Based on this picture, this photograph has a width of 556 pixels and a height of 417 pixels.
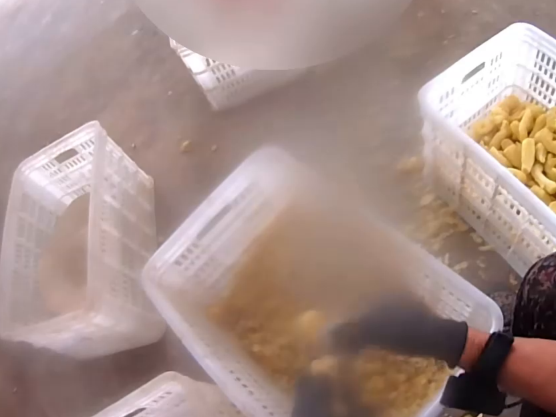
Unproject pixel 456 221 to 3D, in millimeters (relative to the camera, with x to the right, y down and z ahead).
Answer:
(378, 31, 815)

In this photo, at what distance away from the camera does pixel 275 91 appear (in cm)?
115.1

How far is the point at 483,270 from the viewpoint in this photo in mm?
806

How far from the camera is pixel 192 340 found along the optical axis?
2.096ft

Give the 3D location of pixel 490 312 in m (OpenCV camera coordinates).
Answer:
(0.292, 0.151, 0.506)

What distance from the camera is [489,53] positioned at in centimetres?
73.1

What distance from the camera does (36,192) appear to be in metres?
1.062

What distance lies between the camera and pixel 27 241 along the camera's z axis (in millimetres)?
1000

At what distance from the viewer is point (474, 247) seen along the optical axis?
0.807 m

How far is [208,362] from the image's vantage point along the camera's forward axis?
60.0 centimetres

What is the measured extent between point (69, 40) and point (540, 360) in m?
2.323

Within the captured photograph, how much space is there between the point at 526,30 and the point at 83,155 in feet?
3.749

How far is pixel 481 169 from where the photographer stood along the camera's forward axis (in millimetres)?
655

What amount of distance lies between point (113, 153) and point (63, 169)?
27.8 cm

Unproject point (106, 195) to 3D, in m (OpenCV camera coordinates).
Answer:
(-0.403, -0.027, 0.899)
